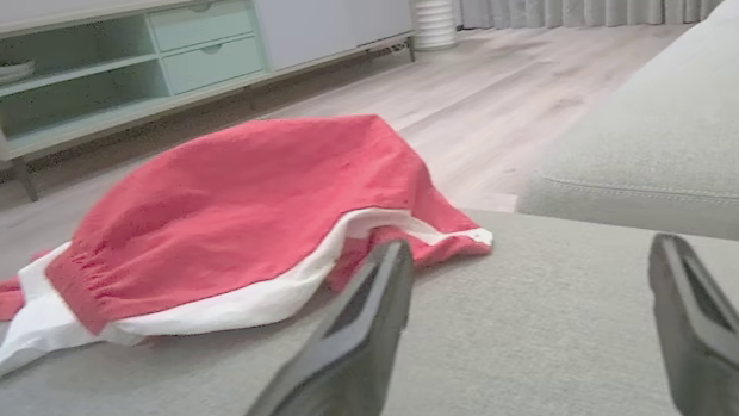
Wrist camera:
[INFO] the garment at pixel <235, 221> range from camera: 0.4 metres.
[INFO] the point at <39, 72> ↔ the point at <335, 74> distance: 1.4 metres.
[INFO] depth of the point at <390, 73>: 3.1 metres.
[INFO] larger camera distance the point at <335, 74> or the low TV cabinet at pixel <163, 55>: The point at <335, 74>.
[INFO] camera distance difference the point at <627, 5> vs the point at <39, 72>: 1.3 metres.
